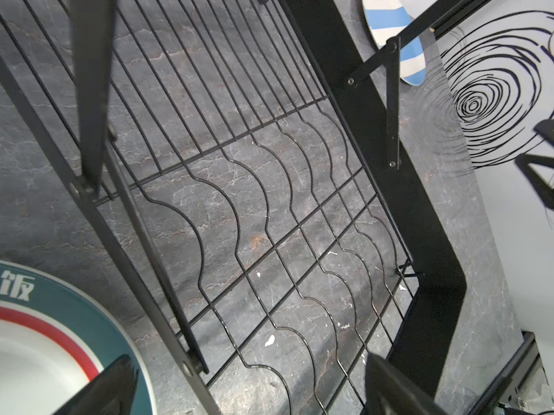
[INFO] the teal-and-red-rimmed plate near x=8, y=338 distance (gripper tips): 13.2 centimeters
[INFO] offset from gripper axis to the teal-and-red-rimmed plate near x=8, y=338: left by 12.7 centimeters; down by 2.1 centimeters
